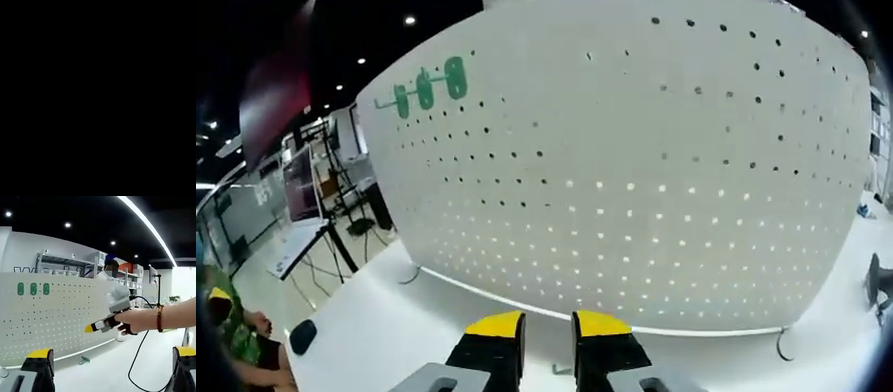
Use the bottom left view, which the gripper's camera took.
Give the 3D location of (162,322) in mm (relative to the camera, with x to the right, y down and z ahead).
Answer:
(157, 68, 219)

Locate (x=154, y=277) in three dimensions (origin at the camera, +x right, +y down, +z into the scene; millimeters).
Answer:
(1247, -381, 2110)

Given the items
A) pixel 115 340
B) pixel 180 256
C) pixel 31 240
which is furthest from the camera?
pixel 180 256

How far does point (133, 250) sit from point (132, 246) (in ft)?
1.434

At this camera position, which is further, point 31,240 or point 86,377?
point 31,240

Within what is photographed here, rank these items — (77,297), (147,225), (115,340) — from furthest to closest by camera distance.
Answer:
1. (147,225)
2. (115,340)
3. (77,297)

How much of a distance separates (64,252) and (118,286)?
9.902 ft

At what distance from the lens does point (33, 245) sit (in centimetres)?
222.5

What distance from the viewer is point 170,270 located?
484.2 centimetres

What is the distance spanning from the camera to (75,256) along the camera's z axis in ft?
10.243

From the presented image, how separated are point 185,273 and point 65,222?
19.225ft

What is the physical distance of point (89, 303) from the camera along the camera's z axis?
0.513 metres

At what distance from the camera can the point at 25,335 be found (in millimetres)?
318

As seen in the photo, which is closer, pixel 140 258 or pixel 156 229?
pixel 156 229

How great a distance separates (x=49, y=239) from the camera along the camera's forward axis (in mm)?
2525

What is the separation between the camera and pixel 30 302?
1.100ft

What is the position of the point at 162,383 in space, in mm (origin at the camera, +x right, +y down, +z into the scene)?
(215, 315, 223)

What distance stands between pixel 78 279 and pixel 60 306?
0.463 ft

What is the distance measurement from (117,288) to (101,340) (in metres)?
0.396

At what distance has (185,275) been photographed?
4173 millimetres

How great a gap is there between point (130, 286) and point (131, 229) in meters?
2.338

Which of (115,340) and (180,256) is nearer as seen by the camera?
(115,340)

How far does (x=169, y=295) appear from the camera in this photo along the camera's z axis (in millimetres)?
4822
